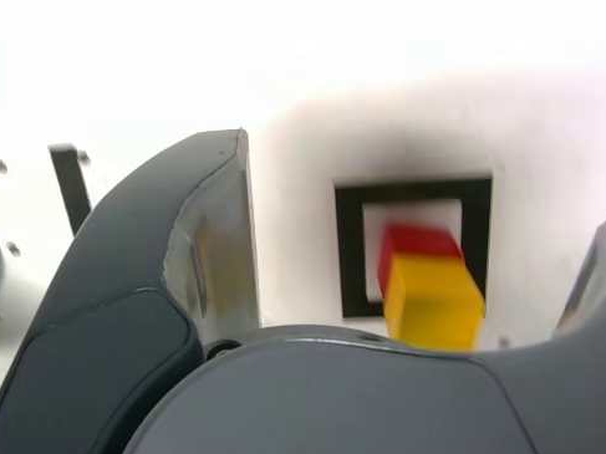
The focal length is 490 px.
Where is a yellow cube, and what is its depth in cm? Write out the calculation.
Pixel: (436, 302)
Edge pixels: (387, 299), (483, 306)
Size in the image = √((483 − 387)² + (306 − 299)²) = 96 px
True size ≈ 5.1 cm
Depth = focal length × true size / size in the image = 490 × 5.1 / 96 = 26.0 cm
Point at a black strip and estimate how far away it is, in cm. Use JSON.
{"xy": [65, 154], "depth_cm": 33.4}
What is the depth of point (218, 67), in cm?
29.8
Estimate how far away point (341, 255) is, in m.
0.332
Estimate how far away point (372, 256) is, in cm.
32.9
